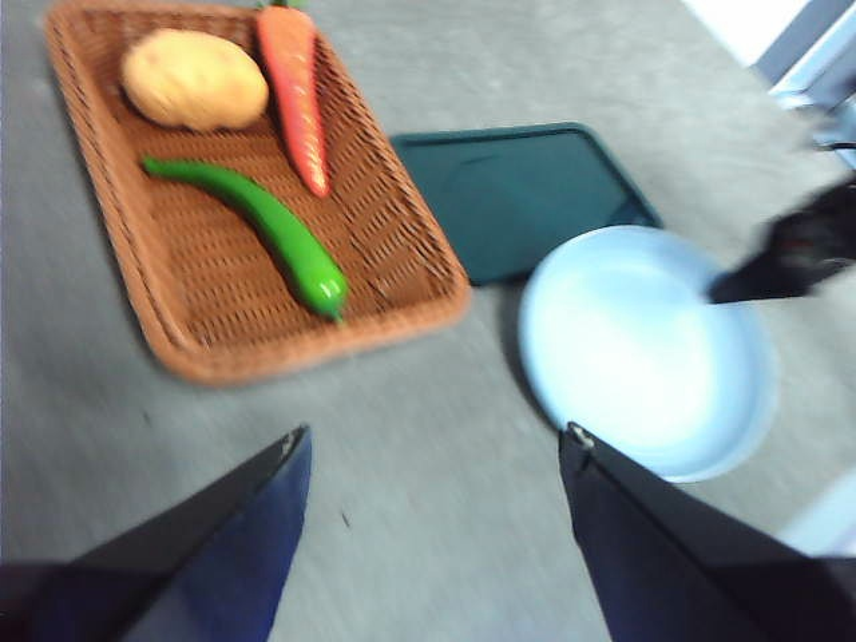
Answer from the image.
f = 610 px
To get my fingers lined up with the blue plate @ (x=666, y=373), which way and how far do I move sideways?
Right 19cm
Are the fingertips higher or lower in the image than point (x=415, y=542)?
Higher
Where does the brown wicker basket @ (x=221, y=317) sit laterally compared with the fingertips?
Left 13cm
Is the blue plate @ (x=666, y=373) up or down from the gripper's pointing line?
Down
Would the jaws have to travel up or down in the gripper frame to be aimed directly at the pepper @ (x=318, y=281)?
Down
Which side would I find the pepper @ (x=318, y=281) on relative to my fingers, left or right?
Left
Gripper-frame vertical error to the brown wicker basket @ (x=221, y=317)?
Down 6cm
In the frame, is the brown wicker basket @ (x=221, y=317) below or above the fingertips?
Above
